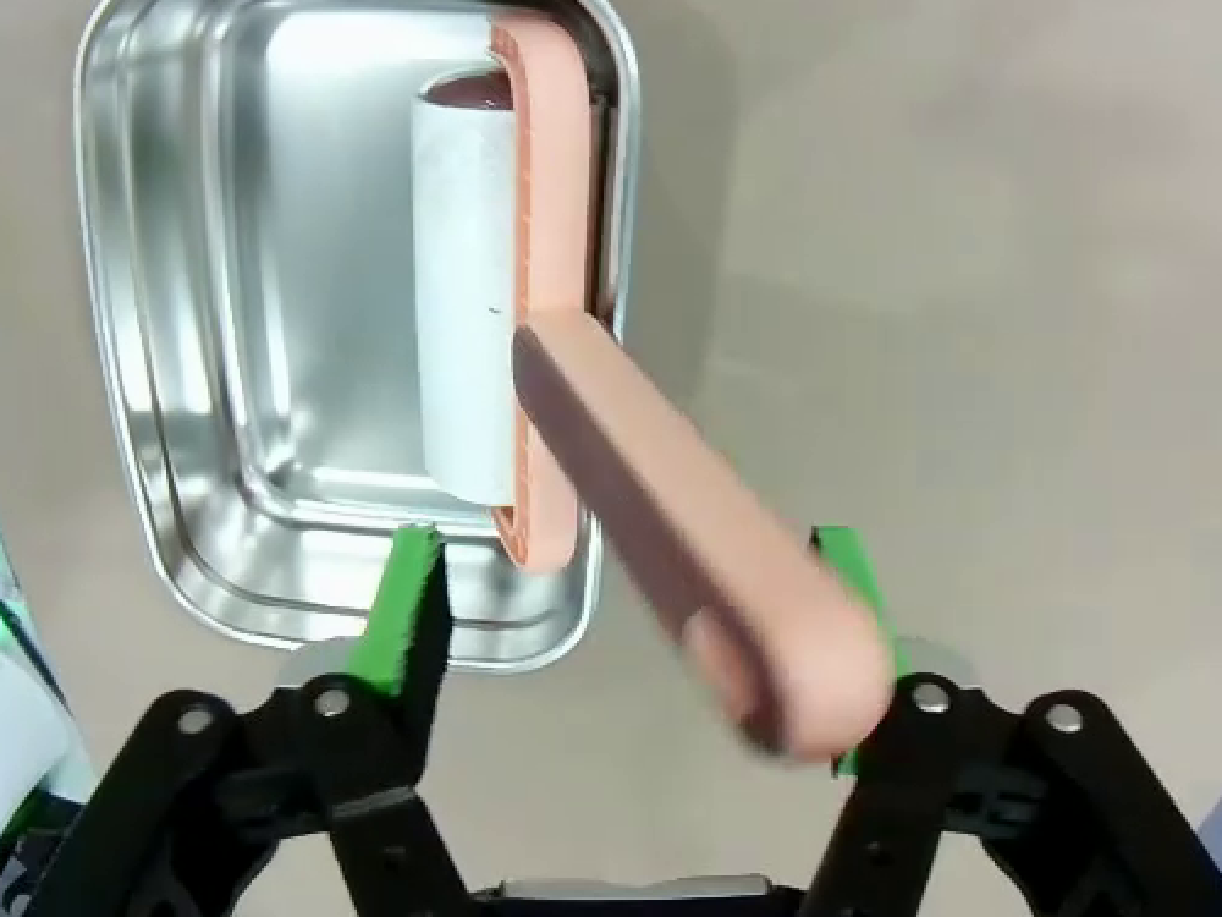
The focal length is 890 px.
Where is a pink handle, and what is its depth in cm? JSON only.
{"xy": [793, 651], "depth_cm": 10.5}
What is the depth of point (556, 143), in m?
0.175
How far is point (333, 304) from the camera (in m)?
0.248
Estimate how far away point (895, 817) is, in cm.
8.0
